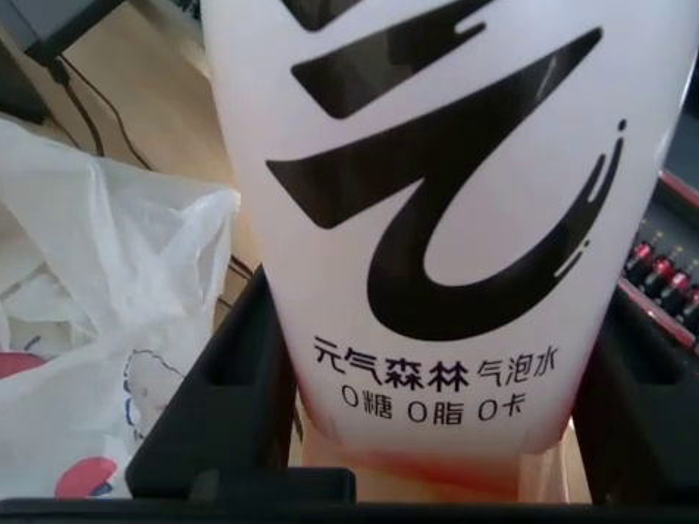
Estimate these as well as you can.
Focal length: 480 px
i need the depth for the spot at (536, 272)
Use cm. 6.4 centimetres
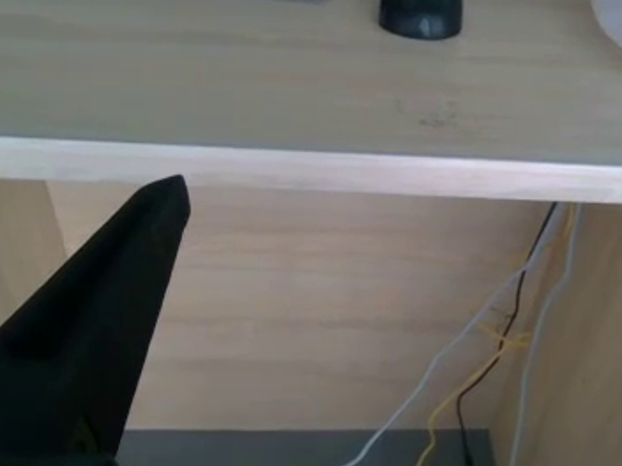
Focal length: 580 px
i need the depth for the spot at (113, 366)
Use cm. 9.6 centimetres
